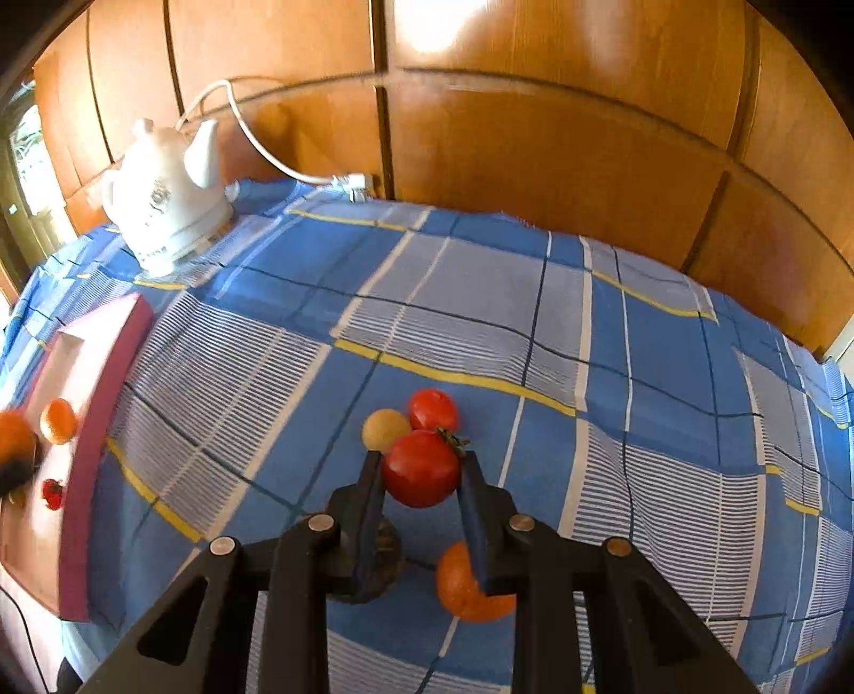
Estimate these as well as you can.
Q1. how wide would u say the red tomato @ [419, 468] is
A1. approx. 2.5cm

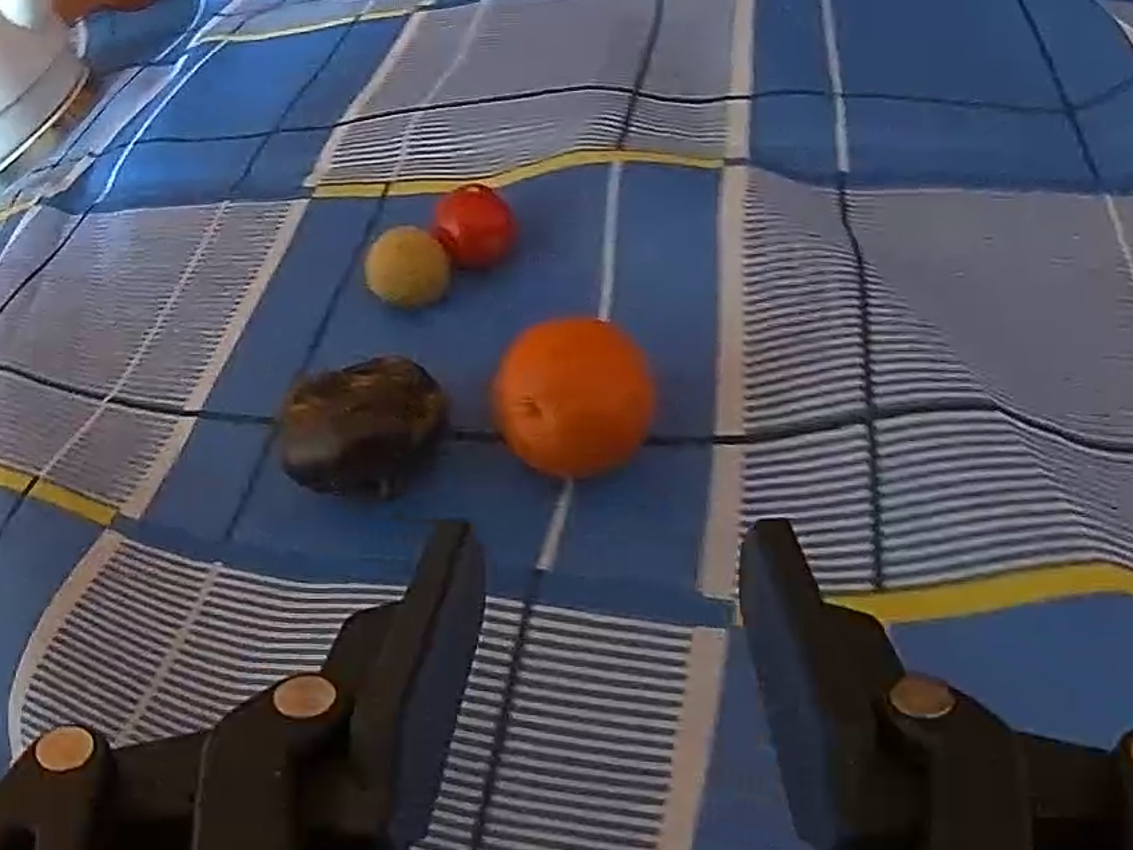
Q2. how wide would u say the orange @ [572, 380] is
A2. approx. 3.8cm

